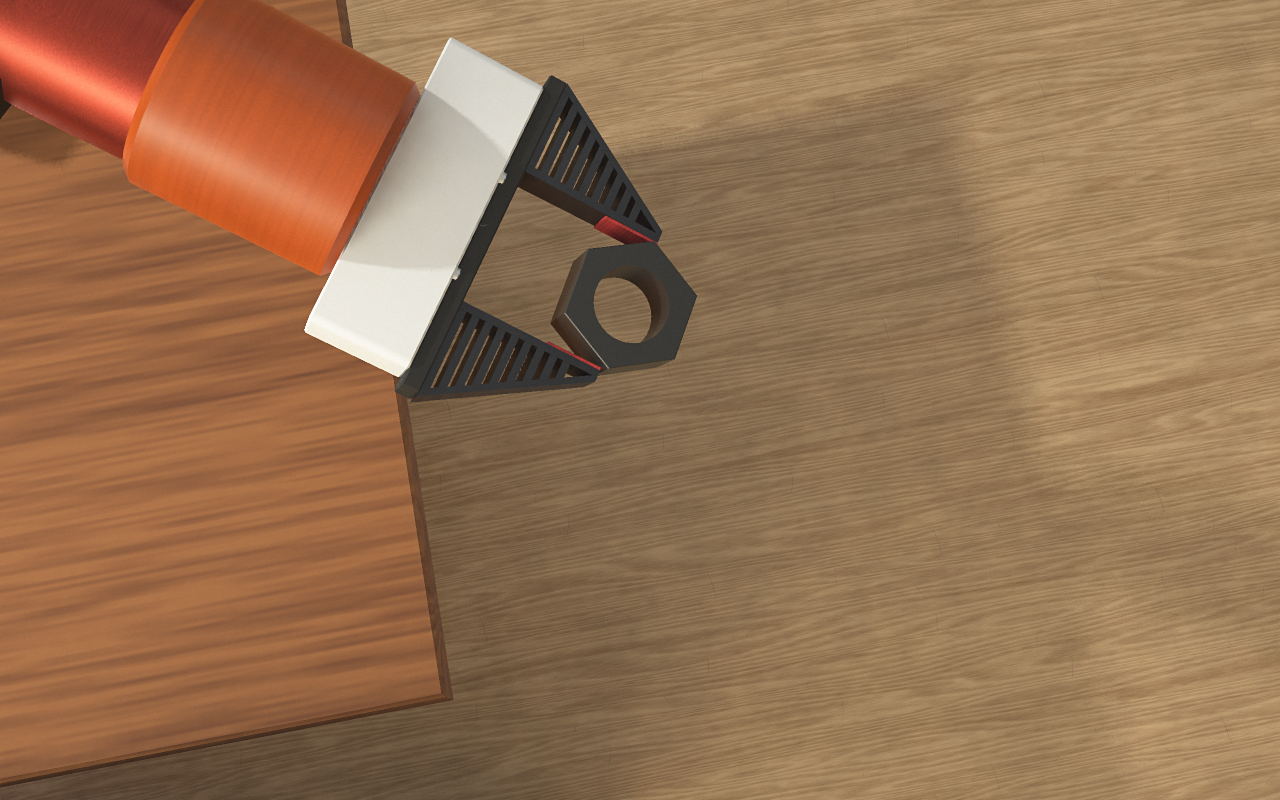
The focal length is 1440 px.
Q1. What's the distance to pixel <613, 329> from the camera position? Use inches. Just the number.
A1. 57.0

Q2. Tell me: the nut seen at <658, 291> or pixel <953, 153>, which is nearer the camera?
A2. nut seen at <658, 291>

Q3. Range to pixel <193, 442>? Use inches. Just the number.
A3. 28.6

Q4. Depth of pixel <603, 308> from the viewer? Use inches. Just the number.
A4. 57.2

Q5. Which object lies further away from the lens, pixel <584, 454> or pixel <427, 135>?
A5. pixel <584, 454>

